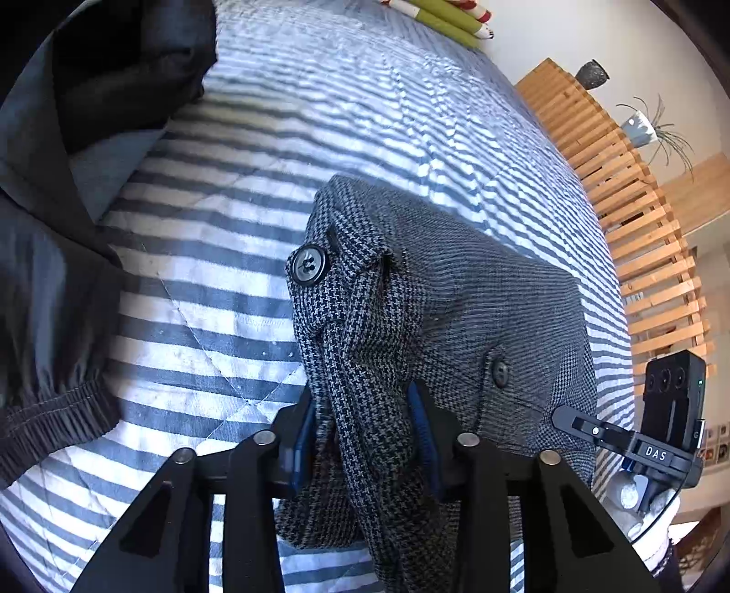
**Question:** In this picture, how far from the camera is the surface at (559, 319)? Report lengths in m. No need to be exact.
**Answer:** 0.21 m

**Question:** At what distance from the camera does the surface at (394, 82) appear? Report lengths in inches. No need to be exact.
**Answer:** 11 in

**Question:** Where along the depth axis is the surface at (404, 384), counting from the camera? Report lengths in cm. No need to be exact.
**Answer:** 10 cm

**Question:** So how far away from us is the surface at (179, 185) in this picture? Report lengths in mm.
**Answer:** 129 mm

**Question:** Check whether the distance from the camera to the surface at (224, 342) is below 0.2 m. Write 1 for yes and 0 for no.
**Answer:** 1

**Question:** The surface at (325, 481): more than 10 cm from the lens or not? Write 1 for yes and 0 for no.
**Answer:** 0

